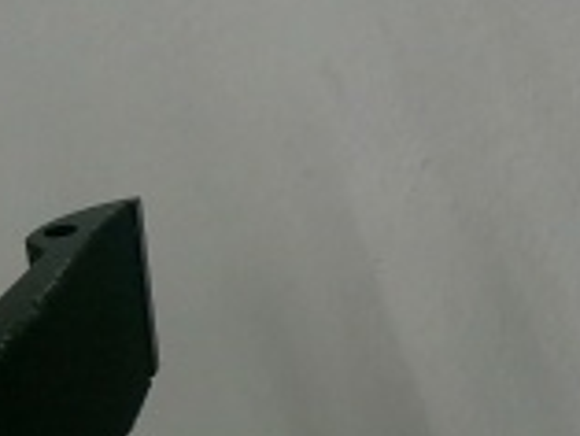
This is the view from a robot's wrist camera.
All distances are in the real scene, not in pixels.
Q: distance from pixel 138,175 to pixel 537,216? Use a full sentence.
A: The distance from pixel 138,175 to pixel 537,216 is 93 millimetres.
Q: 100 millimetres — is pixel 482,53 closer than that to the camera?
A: No.
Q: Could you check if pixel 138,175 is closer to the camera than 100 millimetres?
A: No.
